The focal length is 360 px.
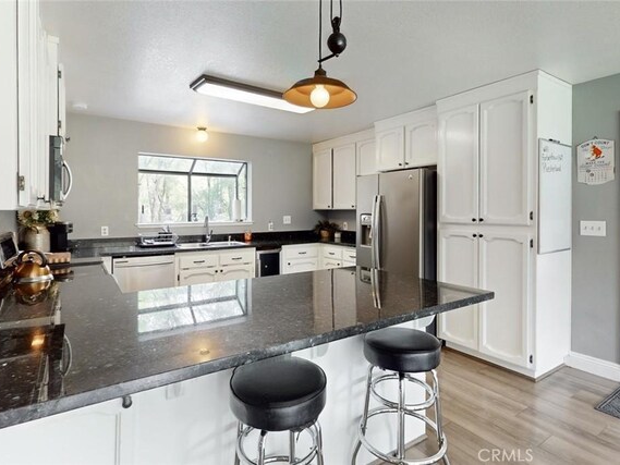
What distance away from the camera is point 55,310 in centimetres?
141

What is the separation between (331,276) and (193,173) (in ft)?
10.5

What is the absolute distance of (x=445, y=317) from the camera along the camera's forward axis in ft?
11.0

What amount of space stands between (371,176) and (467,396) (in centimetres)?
222

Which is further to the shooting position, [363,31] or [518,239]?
[518,239]

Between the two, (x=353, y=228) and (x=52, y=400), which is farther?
(x=353, y=228)

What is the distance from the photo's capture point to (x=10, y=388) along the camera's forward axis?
2.44 ft

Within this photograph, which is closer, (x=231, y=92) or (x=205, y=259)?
(x=231, y=92)

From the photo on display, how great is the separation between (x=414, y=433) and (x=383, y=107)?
278cm

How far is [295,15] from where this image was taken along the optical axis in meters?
1.91

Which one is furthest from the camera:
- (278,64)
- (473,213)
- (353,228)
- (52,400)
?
(353,228)

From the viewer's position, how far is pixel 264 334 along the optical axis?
1047 mm

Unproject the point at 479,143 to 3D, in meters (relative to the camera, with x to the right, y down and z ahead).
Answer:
(1.41, -0.74, 2.99)

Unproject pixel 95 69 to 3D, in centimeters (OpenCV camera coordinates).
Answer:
(-152, -116, 260)

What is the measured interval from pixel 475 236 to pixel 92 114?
3937 millimetres

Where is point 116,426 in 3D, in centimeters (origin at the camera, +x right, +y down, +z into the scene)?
(-58, 58, 109)

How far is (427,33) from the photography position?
2080mm

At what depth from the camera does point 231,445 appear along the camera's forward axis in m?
1.34

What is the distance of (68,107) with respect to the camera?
3476 millimetres

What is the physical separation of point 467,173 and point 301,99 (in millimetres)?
2035

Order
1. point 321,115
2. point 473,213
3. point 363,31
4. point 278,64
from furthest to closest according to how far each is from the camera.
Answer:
point 321,115
point 473,213
point 278,64
point 363,31

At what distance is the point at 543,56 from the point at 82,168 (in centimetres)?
419

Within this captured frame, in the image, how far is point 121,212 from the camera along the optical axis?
403 centimetres
